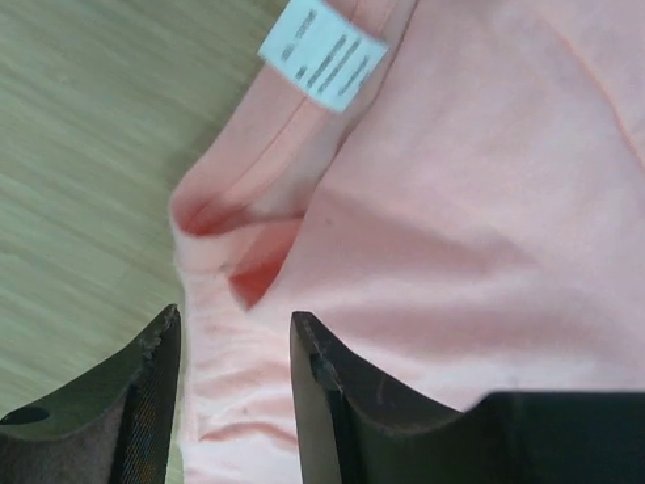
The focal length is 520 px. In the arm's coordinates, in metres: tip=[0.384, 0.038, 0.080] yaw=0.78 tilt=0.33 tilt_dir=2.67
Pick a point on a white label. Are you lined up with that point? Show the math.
White label: pixel (315, 47)
Where the gripper would land: (255, 226)
Offset right in the picture ~ 0.018 m
Offset up in the picture ~ 0.065 m
Picture right, in the arm's axes = (cos(yaw), sin(yaw)) = (cos(0.78), sin(0.78)) = (0.711, 0.703)
Picture up, in the arm's axes = (-sin(yaw), cos(yaw)) = (-0.703, 0.711)
Move = offset right * picture right + offset up * picture up = 0.018 * (0.711, 0.703) + 0.065 * (-0.703, 0.711) = (-0.033, 0.059) m
Goal = tip + move = (0.384, 0.038) + (-0.033, 0.059) = (0.351, 0.097) m
Distance to move = sqrt((-0.033)**2 + 0.059**2) = 0.068 m
Lined up (within 0.02 m)? 0.068 >= 0.02, so no
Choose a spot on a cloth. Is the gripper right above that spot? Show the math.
Cloth: pixel (468, 222)
Where the gripper would land: (255, 226)
Offset right in the picture ~ 0.079 m
Offset up in the picture ~ 0.005 m
Picture right, in the arm's axes = (cos(yaw), sin(yaw)) = (cos(0.78), sin(0.78)) = (0.711, 0.703)
Picture up, in the arm's axes = (-sin(yaw), cos(yaw)) = (-0.703, 0.711)
Move = offset right * picture right + offset up * picture up = 0.079 * (0.711, 0.703) + 0.005 * (-0.703, 0.711) = (0.053, 0.059) m
Goal = tip + move = (0.384, 0.038) + (0.053, 0.059) = (0.437, 0.097) m
Distance to move = sqrt(0.053**2 + 0.059**2) = 0.079 m
Lined up (within 0.02 m)? 0.079 >= 0.02, so no
